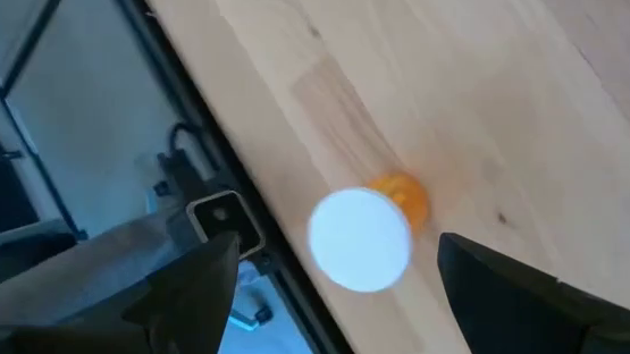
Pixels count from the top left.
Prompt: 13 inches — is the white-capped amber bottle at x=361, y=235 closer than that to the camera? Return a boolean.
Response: true

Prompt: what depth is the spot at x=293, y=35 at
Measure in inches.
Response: 8.9

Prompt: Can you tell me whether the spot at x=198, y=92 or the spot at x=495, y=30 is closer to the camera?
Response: spot at x=495, y=30

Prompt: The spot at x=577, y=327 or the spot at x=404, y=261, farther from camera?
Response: spot at x=404, y=261

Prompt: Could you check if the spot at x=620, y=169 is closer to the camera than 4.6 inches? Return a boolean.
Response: false

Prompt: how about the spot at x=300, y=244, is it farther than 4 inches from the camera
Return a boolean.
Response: true

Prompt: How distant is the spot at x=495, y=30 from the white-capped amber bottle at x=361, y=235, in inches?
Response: 4.6

